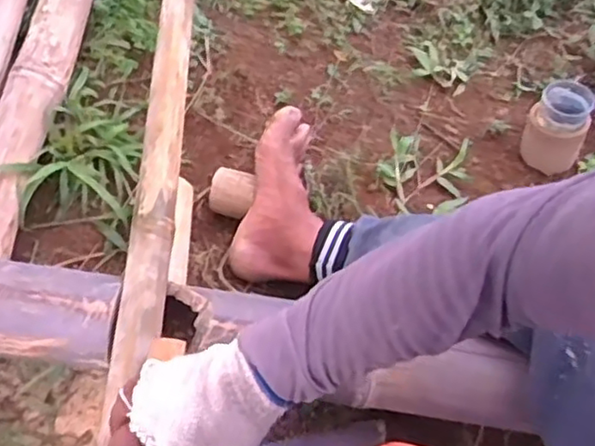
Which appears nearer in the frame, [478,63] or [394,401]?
[394,401]

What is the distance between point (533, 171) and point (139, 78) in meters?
0.600

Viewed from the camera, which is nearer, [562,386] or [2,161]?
[562,386]

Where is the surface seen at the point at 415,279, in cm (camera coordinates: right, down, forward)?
(7.8, 3.7, 44.4)

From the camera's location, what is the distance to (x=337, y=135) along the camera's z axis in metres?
0.987

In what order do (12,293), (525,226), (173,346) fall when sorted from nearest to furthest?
(525,226)
(173,346)
(12,293)

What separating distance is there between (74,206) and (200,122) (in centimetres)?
21.1

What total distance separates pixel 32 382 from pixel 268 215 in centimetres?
33.0

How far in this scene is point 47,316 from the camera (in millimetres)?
651

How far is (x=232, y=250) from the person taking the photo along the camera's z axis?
83.4 centimetres

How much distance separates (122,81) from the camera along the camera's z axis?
3.344 ft

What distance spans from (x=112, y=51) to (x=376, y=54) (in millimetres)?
415

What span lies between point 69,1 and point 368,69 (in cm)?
46.0

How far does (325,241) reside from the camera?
0.781 meters

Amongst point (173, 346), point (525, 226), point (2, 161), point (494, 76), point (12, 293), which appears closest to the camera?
point (525, 226)

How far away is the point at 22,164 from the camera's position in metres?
0.852

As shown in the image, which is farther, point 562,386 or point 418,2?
point 418,2

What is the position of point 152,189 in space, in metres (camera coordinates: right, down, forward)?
(-0.152, -0.036, 0.706)

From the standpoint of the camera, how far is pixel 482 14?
1.119 metres

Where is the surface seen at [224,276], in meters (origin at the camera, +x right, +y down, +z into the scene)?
(-0.090, 0.067, 0.834)

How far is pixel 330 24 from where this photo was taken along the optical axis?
1.100 metres

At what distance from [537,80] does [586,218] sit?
0.767 meters

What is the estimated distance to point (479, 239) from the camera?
1.363ft
